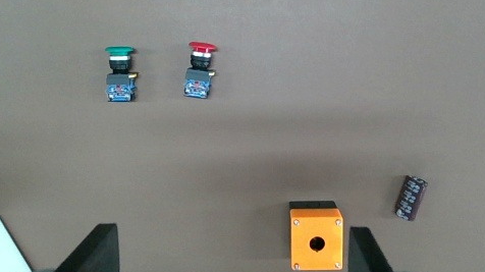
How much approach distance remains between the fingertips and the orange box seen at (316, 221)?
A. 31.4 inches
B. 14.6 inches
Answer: B. 14.6 inches
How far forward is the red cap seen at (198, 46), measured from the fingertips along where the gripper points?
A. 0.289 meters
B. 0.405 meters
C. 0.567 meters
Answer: B. 0.405 meters
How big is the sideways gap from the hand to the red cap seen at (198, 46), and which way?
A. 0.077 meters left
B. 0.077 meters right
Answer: A. 0.077 meters left
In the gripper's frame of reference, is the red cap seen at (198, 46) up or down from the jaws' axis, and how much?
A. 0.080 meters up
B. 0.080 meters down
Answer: A. 0.080 meters up
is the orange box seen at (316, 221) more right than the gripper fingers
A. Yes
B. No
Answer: A. Yes
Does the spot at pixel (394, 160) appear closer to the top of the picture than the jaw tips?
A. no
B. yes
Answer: B. yes
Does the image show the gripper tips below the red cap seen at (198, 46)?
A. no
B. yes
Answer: B. yes
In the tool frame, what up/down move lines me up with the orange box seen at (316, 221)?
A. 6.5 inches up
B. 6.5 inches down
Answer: B. 6.5 inches down
